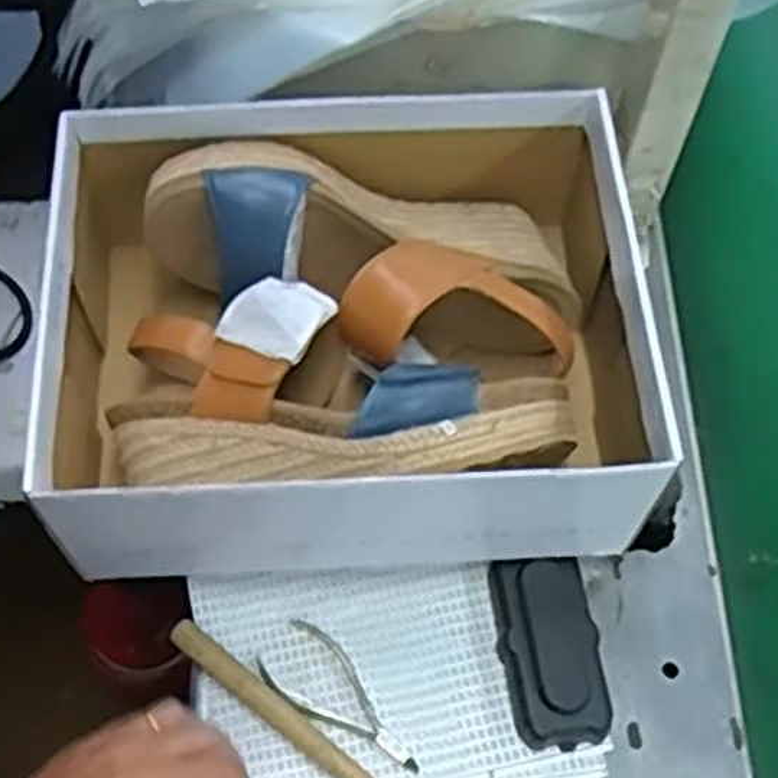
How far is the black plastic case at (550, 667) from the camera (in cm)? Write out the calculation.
Endpoints: (533, 561), (567, 751)
Real span ~ 10.4 cm
Span in pixels = sqrt((567 - 533)**2 + (751 - 561)**2) = 193 px
Focal length ~ 1000 px
Depth = focal length * real span / span in pixels = 1000 * 10.4 / 193 = 53.9 cm
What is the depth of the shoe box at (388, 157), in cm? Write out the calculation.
Endpoints: (37, 337), (661, 337)
Real span ~ 34.4 cm
Span in pixels = 661 - 37 = 624 px
Depth = focal length * real span / span in pixels = 1000 * 34.4 / 624 = 55.1 cm
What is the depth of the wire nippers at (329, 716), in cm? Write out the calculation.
Endpoints: (256, 657), (419, 772)
Real span ~ 10.5 cm
Span in pixels = sqrt((419 - 256)**2 + (772 - 657)**2) = 199 px
Depth = focal length * real span / span in pixels = 1000 * 10.5 / 199 = 52.8 cm
